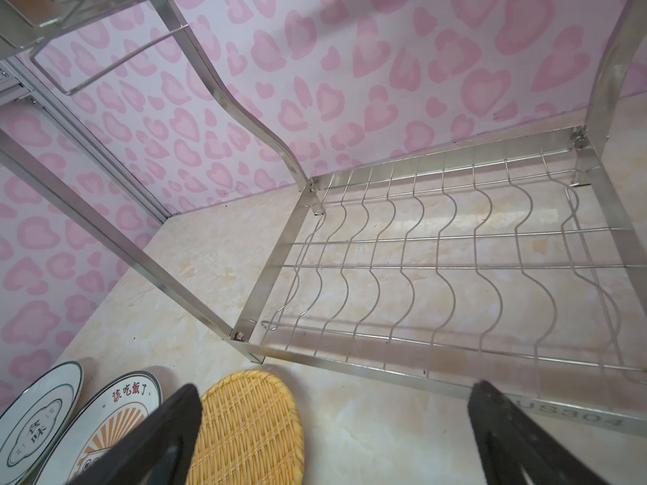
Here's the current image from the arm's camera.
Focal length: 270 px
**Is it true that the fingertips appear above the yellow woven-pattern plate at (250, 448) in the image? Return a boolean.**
True.

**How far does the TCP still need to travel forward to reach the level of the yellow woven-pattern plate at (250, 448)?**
10 centimeters.

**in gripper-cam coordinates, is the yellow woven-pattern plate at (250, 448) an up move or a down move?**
Down.

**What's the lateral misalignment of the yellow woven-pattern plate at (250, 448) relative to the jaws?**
Left 9 centimeters.

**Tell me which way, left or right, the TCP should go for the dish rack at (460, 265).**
Right.

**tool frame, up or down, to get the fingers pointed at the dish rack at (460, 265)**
Down.

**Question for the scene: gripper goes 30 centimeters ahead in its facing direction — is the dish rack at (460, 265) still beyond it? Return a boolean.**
False

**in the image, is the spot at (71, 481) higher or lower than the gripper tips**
Lower.

